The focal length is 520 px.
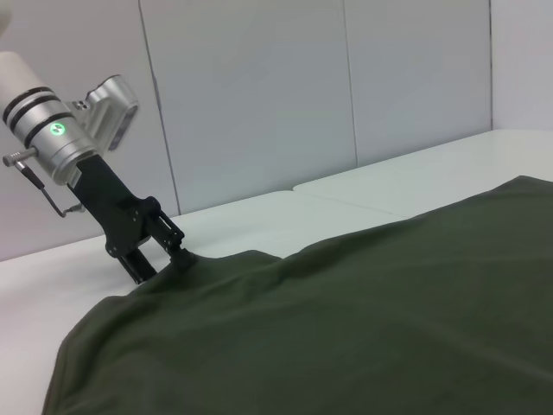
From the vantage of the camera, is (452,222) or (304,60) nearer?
(452,222)

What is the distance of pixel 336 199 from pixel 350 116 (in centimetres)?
26.3

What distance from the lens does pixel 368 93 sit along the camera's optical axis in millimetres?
1064

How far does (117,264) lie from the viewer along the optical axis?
686 millimetres

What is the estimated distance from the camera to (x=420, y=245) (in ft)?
1.926

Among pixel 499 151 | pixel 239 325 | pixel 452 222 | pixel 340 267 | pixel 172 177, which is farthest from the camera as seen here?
pixel 499 151

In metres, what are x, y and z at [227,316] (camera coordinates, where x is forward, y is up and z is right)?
(0.468, -0.097, -0.048)

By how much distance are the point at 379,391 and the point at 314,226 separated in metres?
0.404

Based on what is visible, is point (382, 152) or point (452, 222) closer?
point (452, 222)

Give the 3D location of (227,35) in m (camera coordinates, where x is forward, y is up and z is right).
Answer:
(0.886, 0.291, -0.091)

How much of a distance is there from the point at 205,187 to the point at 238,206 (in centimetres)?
7.0

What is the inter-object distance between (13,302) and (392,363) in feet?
1.472

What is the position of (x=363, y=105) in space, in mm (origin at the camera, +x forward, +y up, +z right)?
(1064, 209, 166)

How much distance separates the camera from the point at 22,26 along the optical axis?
73.0 centimetres

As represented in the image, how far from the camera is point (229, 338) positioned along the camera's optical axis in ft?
1.415

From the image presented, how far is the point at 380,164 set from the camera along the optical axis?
42.32 inches

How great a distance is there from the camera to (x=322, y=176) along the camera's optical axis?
1045mm

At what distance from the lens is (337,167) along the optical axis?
1060 mm

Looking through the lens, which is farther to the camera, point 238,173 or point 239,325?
point 238,173

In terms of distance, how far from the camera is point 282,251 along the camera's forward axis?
65.2cm

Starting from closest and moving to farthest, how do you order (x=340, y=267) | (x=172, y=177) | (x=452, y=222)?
1. (x=340, y=267)
2. (x=452, y=222)
3. (x=172, y=177)

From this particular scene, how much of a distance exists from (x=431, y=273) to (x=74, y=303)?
379mm

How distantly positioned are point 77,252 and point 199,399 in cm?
47.1
